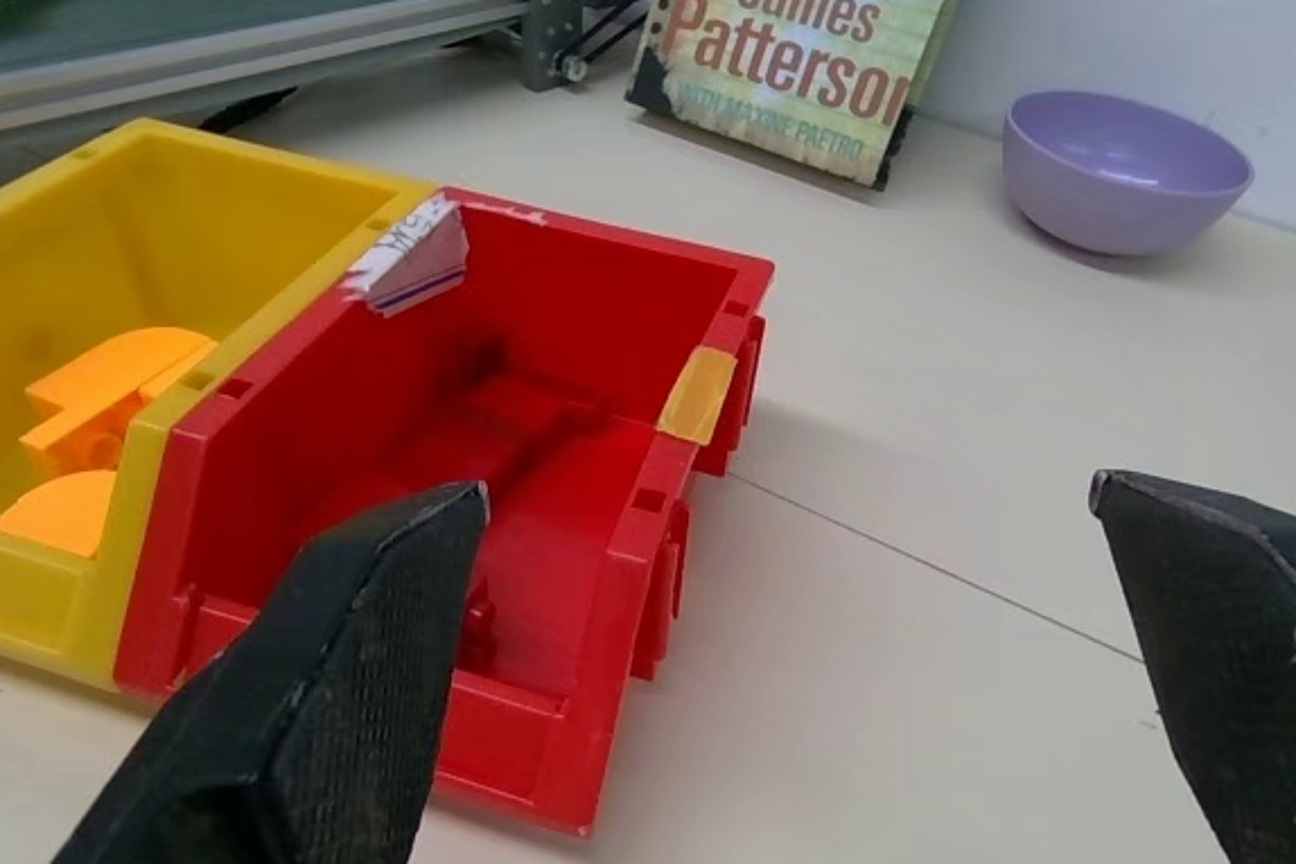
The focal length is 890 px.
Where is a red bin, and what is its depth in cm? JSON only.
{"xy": [545, 585], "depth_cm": 27.4}
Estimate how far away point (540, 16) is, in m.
0.549
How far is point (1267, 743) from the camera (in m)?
0.072
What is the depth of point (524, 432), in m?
0.309
